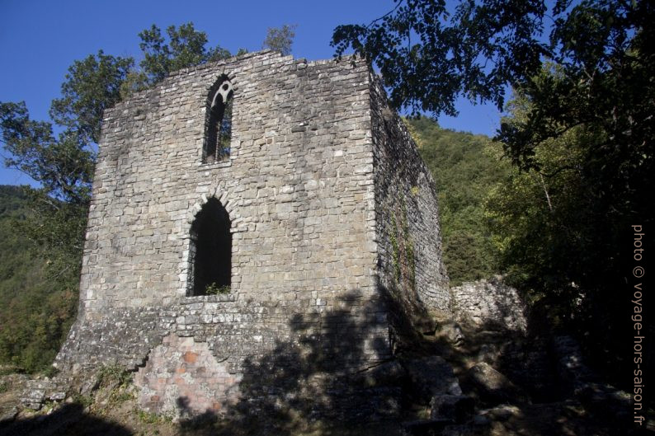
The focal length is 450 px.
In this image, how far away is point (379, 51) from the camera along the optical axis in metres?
6.82

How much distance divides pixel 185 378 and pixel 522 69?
8.12m

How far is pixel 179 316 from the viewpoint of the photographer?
950 cm

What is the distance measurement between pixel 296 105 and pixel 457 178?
21951mm

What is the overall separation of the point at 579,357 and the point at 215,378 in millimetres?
7259

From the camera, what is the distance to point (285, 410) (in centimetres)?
798

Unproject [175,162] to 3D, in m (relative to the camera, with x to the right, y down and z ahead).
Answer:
(-3.64, -1.32, 10.83)

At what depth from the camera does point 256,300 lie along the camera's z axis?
9125 millimetres

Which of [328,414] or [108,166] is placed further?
[108,166]

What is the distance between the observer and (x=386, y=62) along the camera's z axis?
270 inches

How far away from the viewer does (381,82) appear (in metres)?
11.2

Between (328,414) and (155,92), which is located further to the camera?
(155,92)

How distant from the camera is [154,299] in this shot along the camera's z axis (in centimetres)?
988

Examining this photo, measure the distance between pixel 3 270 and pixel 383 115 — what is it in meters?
43.4

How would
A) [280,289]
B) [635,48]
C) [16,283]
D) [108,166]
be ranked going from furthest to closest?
1. [16,283]
2. [108,166]
3. [280,289]
4. [635,48]

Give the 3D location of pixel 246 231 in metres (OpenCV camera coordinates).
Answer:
(-1.74, 0.28, 9.71)

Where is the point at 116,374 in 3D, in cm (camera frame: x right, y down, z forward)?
(-435, 323, 934)

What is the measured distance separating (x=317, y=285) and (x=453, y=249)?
11761mm

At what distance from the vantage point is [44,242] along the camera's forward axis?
18422mm

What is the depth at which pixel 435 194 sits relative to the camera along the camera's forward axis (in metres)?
17.2

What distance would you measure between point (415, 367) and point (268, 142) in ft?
18.5

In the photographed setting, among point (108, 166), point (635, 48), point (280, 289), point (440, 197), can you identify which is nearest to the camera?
point (635, 48)
